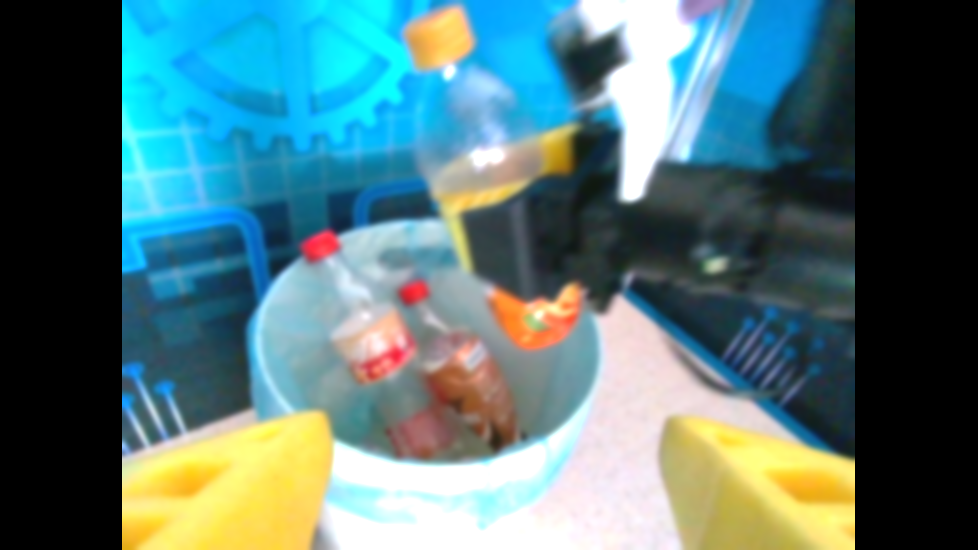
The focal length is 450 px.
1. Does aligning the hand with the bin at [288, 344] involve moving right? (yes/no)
No
